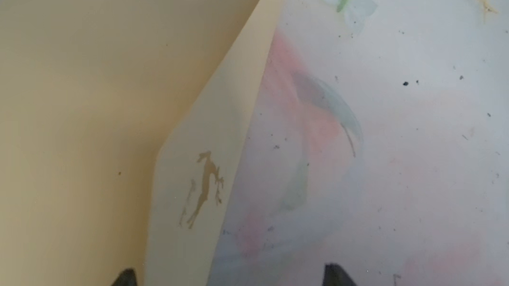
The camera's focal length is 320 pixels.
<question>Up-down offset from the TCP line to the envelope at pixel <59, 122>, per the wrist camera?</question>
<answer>The up/down offset of the envelope at pixel <59, 122> from the tool axis, in the gripper's own frame, is 1.0 inches up.</answer>
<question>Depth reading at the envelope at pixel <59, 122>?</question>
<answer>The z-distance from the camera to the envelope at pixel <59, 122> is 4.8 inches.</answer>
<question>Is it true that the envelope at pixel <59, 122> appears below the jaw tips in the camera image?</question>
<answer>No.</answer>
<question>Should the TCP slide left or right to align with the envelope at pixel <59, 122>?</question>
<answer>Compared with the jaws, the envelope at pixel <59, 122> is off to the left.</answer>
